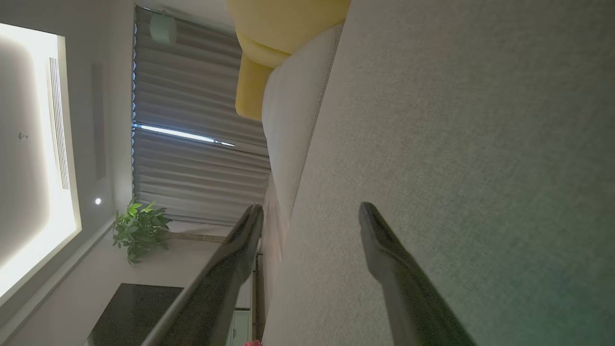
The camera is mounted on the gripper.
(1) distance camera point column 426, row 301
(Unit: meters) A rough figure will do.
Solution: The depth is 0.06 m.
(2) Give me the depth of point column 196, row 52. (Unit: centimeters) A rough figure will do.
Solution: Roughly 314 cm from the viewpoint.
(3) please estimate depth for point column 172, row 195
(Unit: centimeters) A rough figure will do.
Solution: It's about 386 cm away.
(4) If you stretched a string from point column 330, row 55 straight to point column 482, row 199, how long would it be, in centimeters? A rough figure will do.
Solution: About 54 cm apart.
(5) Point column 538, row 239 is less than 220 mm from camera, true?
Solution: Yep.
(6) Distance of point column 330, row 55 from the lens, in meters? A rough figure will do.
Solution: 0.54 m.
